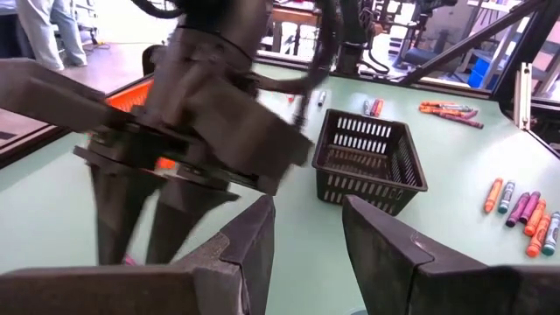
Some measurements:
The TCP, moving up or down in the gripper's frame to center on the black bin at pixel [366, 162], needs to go 4 in down.
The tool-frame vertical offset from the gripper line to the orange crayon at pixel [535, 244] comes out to 6 in down.
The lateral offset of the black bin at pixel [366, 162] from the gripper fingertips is 4 in right.
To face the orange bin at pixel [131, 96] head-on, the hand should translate 9 in left and 0 in up.
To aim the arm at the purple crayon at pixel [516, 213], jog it 11 in right and 5 in down.
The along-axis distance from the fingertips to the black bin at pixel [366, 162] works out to 12 in.
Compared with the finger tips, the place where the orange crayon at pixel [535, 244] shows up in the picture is lower.
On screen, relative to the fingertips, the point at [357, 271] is lower.
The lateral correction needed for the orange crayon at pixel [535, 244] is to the right.
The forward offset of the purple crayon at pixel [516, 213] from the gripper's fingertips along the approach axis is 8 in.
